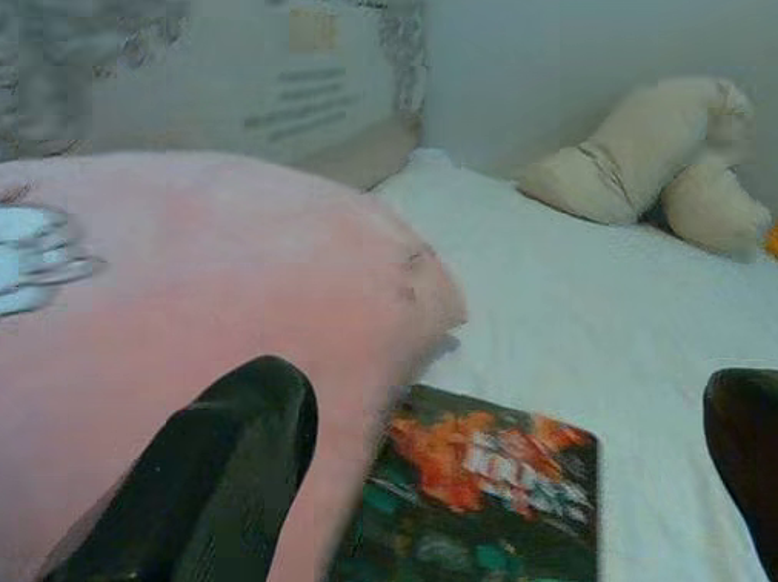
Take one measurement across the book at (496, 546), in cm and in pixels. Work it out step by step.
Real size ≈ 13.7 cm
Endpoints: (362, 502), (597, 580)
Apparent size = √((597 − 362)² + (580 − 502)²) = 248 px
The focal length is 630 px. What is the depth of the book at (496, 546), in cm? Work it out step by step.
Distance = focal length × real size ÷ apparent size = 630 × 13.7 ÷ 248 = 34.8 cm
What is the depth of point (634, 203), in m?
1.187
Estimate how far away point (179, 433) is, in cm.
7.2
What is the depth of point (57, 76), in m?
0.371
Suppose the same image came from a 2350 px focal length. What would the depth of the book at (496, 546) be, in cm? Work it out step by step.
Distance = focal length × real size ÷ apparent size = 2350 × 13.7 ÷ 248 = 129.8 cm
